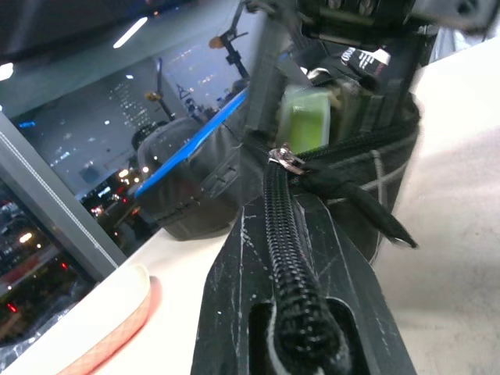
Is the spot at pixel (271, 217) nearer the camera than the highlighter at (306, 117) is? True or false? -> true
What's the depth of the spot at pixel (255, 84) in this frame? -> The depth is 0.114 meters.
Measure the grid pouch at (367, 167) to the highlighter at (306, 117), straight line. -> Estimated: 0.032 meters.
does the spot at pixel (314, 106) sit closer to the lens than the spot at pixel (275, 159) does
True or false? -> false
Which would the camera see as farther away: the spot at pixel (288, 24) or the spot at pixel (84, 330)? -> The spot at pixel (84, 330) is the more distant one.
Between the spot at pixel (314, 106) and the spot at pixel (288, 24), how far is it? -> The distance is about 0.032 meters.
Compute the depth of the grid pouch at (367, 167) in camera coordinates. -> About 0.104 meters.
